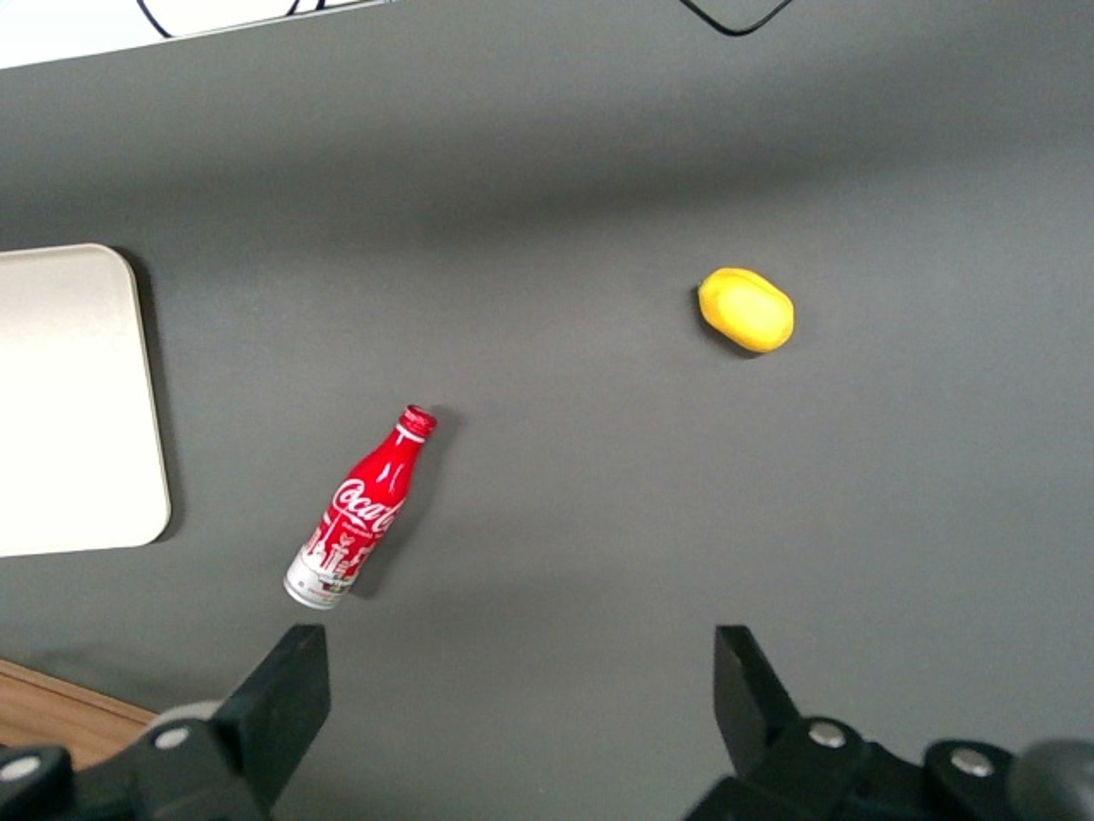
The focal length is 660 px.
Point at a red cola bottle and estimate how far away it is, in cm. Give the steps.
Position in the image: (363, 510)
Endpoints: (302, 603), (427, 410)
Apparent size = √((427 - 302)² + (603 - 410)²) = 230 px
Real size ≈ 19.5 cm
Distance = focal length × real size / apparent size = 660 × 19.5 / 230 = 56.0 cm
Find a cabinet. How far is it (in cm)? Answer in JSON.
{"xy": [52, 708], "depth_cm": 58.3}
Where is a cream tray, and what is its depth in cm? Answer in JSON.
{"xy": [69, 402], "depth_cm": 58.6}
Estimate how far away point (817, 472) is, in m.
0.57
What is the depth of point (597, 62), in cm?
54.4
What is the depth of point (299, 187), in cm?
56.1
